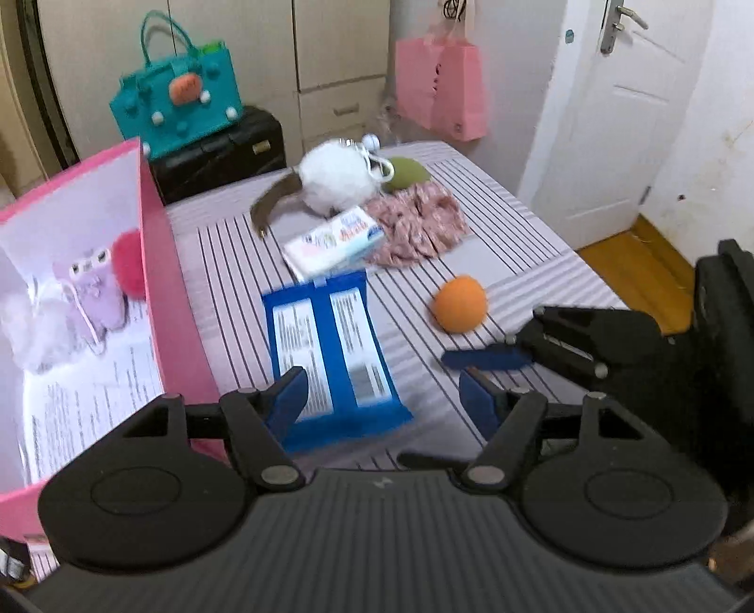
<question>Can you estimate how wide the orange ball actually is (m)? Tell me briefly.</question>
<answer>I'd say 0.045 metres.</answer>
<question>Could you estimate how far the blue wipes pack near [330, 349] is from the camera (m)? Tell me briefly.</question>
<answer>0.232 metres.</answer>
<question>Which of these two is further from the camera: the white tissue pack near [337, 241], the teal bag near [179, 104]? Tell me briefly.</question>
<answer>the teal bag</answer>
<question>Work out which of the white fluffy toy and the black case is closer to the camera. Tell me briefly.</question>
<answer>The white fluffy toy is the nearer one.</answer>
<question>What's the distance from my viewpoint to the pink floral scrunchie (m)? Tell me briefly.</question>
<answer>0.300 metres, roughly.</answer>
<question>So which is further, the orange ball or the pink bag near [443, 90]? Tell me briefly.</question>
<answer>That's the pink bag.</answer>
<question>What length does the white tissue pack near [337, 241] have (m)? Tell me briefly.</question>
<answer>It's 0.082 metres long.</answer>
